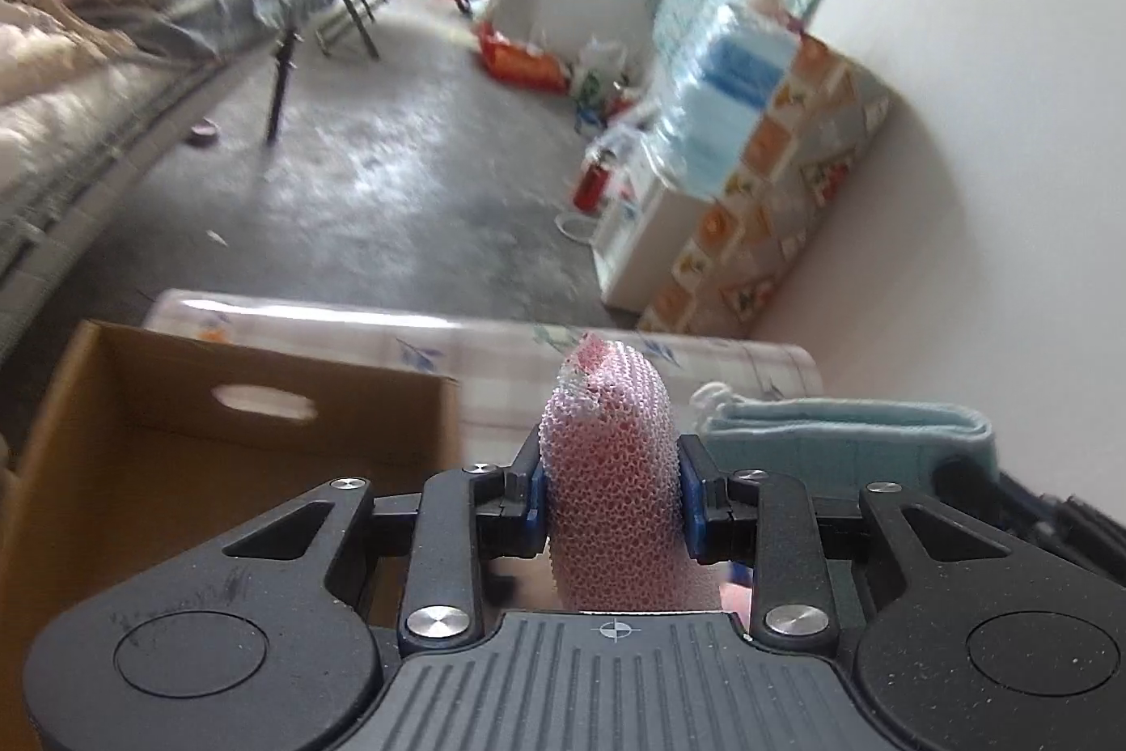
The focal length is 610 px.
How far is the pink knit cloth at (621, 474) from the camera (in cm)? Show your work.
Real span: about 2.5 cm
Edge pixels: (546, 482), (679, 469)
Span in pixels = sqrt((679 - 546)^2 + (482 - 469)^2) = 134 px
Distance = focal length * real span / span in pixels = 610 * 2.5 / 134 = 11.4 cm
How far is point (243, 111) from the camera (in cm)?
142.6
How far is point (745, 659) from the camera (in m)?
0.06
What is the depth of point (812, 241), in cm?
112.1
